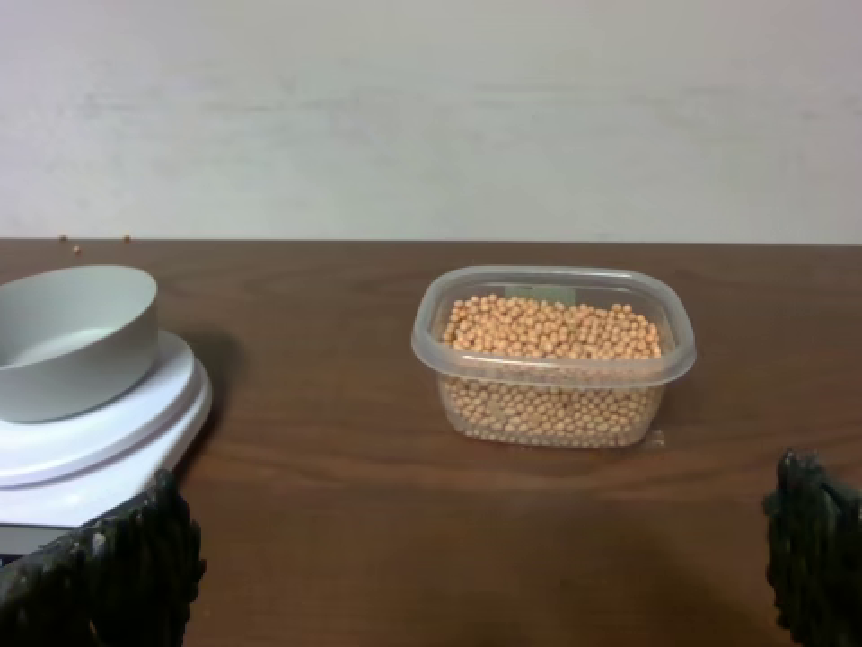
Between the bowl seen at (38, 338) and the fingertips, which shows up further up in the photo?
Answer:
The bowl seen at (38, 338) is further up in the photo.
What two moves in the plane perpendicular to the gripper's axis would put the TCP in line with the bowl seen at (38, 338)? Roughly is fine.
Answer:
The alignment correction needed for the bowl seen at (38, 338) in the gripper frame is 11 inches left and 4 inches down.
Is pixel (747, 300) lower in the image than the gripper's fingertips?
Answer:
No.
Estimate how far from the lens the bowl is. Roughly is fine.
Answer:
In this image, the depth of the bowl is roughly 15 inches.
